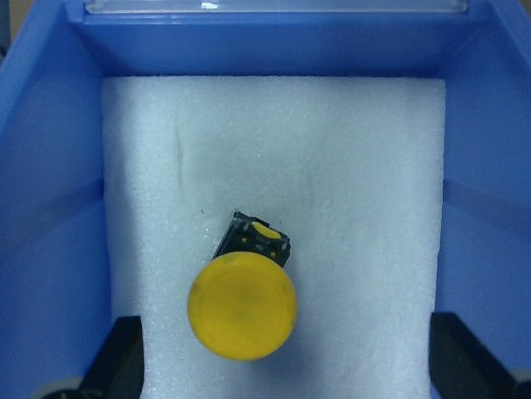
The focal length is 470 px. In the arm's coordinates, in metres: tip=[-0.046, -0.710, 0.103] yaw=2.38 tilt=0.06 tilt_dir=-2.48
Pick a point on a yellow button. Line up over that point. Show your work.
Yellow button: pixel (241, 306)
Spot straight below the gripper: (281, 323)
Offset right in the picture: about -0.014 m
Offset up in the picture: about 0.006 m
Picture right, in the arm's axes = (cos(yaw), sin(yaw)) = (cos(2.38), sin(2.38)) = (-0.724, 0.690)
Picture up, in the arm's axes = (-sin(yaw), cos(yaw)) = (-0.690, -0.724)
Move = offset right * picture right + offset up * picture up = -0.014 * (-0.724, 0.690) + 0.006 * (-0.690, -0.724) = (0.006, -0.014) m
Goal = tip + move = (-0.046, -0.710) + (0.006, -0.014) = (-0.040, -0.724) m
Length of the move = sqrt(0.006^2 + (-0.014)^2) = 0.015 m
Lined up before moving (within 0.02 m)? 0.015 < 0.02, so yes
